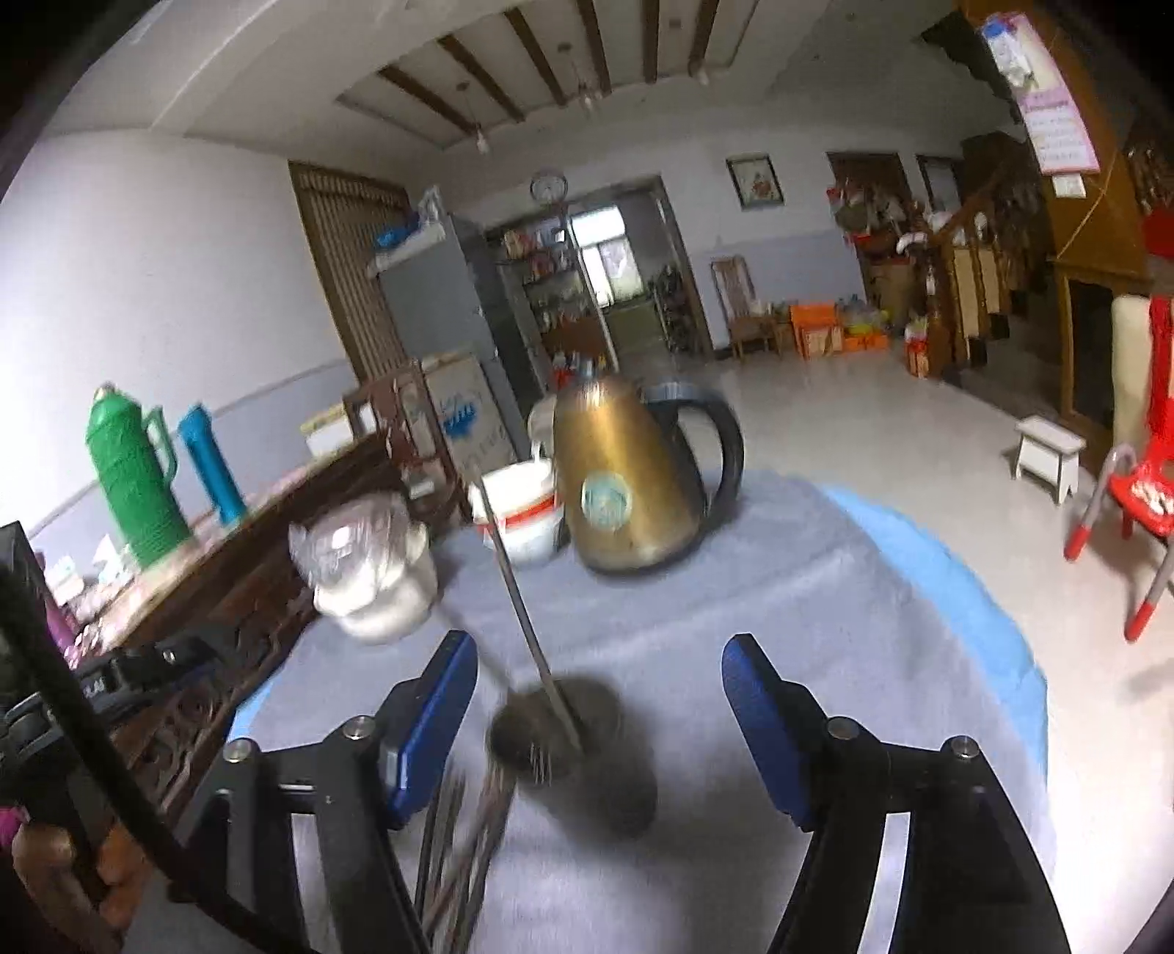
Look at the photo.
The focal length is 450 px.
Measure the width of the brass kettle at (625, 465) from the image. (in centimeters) Best guess: 20.0 centimeters.
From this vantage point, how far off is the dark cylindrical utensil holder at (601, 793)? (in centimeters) About 20.5 centimeters from the camera.
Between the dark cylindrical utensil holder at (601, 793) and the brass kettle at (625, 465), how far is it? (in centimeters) Best guess: 30.5 centimeters.
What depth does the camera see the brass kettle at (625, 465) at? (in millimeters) It's about 438 millimeters away.
